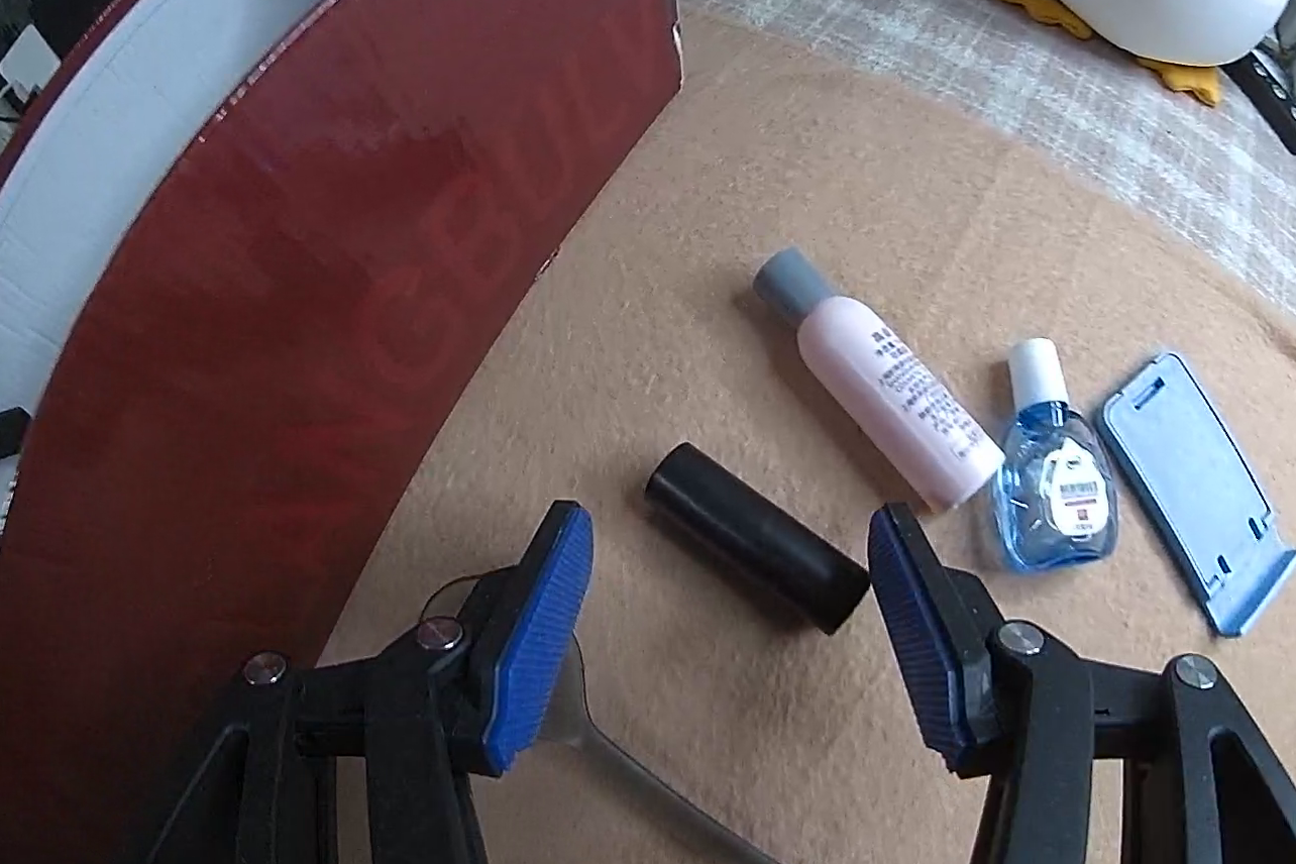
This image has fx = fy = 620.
### Distance, the pink bottle at (877, 392) to the blue phone stand at (1195, 493), in mm?
Roughly 97 millimeters.

### What's the minimum gripper opening that fits around the black cylinder at (756, 553), in mm?
It's about 16 millimeters across.

### Distance between the black cylinder at (756, 553) and the blue dropper bottle at (1054, 482) please
In mm, please.
roughly 68 millimeters

### Guess the length of the black cylinder at (756, 553). In mm, please.
Roughly 52 millimeters at its longest.

